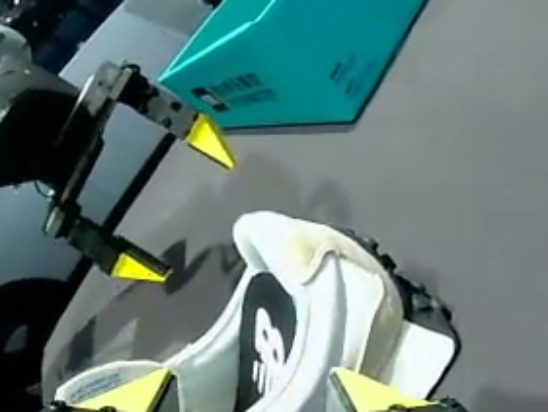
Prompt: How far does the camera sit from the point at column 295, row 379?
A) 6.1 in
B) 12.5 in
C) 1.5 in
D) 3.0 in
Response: A

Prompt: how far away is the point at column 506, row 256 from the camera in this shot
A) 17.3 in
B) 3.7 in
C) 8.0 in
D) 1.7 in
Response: C

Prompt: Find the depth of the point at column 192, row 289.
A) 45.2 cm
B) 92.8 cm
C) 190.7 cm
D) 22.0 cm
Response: A

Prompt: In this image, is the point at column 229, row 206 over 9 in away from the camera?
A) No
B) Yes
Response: B

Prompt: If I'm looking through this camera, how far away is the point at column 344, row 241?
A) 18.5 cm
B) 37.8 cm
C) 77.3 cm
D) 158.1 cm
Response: A

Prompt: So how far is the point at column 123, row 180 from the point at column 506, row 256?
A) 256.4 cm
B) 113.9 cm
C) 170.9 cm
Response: A

